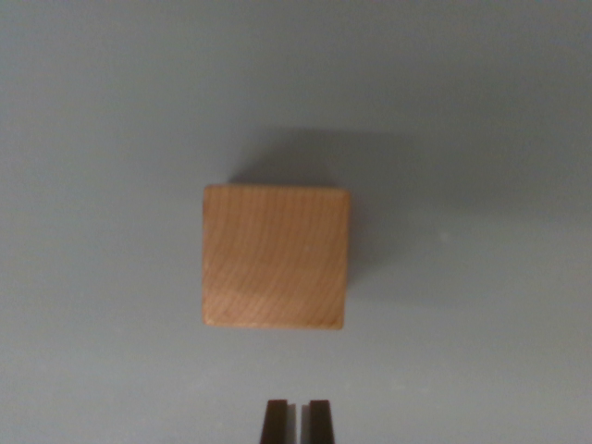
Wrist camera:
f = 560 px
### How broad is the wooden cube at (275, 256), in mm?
Approx. 44 millimetres

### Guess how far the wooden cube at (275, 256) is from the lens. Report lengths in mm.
Approx. 170 millimetres

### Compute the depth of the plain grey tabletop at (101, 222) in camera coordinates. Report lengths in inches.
Approx. 8.4 inches

